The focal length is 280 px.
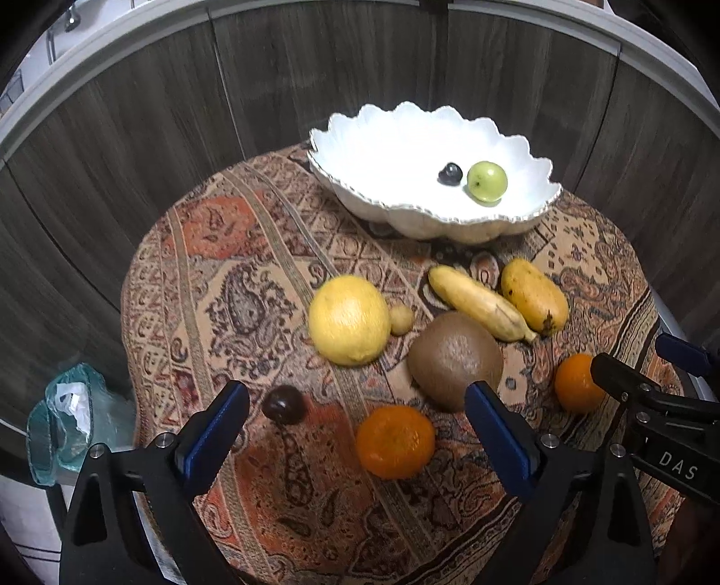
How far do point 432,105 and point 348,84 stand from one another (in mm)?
234

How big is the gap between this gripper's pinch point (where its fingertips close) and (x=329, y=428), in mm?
63

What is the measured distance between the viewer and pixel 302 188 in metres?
0.318

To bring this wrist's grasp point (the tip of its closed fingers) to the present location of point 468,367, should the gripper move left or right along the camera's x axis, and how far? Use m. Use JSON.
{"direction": "right", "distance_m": 0.064}

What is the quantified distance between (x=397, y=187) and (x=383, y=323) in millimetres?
202

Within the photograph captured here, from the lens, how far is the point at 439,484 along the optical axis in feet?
0.474

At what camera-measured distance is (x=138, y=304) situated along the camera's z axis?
22.9 centimetres

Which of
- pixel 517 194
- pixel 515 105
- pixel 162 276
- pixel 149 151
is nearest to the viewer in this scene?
pixel 162 276

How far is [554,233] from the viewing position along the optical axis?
0.856 ft

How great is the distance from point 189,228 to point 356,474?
1.053 ft

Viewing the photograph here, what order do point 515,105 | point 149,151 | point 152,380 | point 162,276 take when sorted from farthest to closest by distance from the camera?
point 515,105 → point 149,151 → point 162,276 → point 152,380

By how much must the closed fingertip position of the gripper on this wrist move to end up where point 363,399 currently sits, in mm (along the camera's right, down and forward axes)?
(5, 29, 50)

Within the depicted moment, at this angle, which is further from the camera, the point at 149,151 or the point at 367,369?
the point at 149,151

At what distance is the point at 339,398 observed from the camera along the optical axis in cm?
18.1

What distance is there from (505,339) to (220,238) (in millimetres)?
296

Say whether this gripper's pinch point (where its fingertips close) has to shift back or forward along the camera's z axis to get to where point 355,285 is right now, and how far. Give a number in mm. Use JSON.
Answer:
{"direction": "forward", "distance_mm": 44}

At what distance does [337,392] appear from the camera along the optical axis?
0.183 meters

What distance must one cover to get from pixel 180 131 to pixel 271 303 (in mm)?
352

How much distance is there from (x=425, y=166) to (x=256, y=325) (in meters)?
0.286

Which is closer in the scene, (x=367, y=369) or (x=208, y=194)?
(x=367, y=369)

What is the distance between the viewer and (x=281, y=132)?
1.363ft

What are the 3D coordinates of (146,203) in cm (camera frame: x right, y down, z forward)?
(-36.5, -17.7, 35.5)

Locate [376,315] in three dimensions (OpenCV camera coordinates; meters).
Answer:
(0.012, 0.006, 0.166)

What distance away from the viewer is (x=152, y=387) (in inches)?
7.20

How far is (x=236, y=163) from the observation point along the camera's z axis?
0.413 m

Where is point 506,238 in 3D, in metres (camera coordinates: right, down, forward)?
(0.161, -0.072, 0.260)
